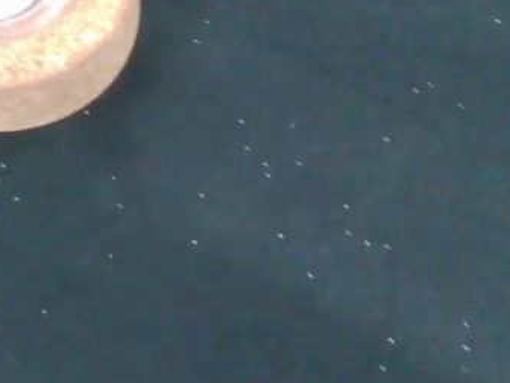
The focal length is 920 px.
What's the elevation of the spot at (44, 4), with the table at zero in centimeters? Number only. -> 3.1
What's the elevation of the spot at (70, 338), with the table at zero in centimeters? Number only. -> 0.0
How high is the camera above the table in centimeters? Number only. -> 23.8
